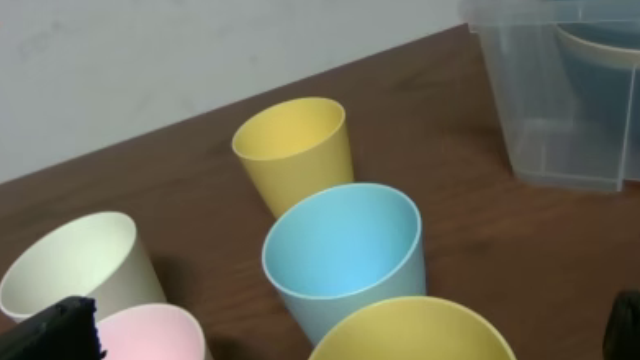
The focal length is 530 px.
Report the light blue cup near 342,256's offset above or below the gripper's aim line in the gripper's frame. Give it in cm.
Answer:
12.8 centimeters down
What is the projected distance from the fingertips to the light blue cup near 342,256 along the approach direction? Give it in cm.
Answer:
roughly 17.6 centimeters
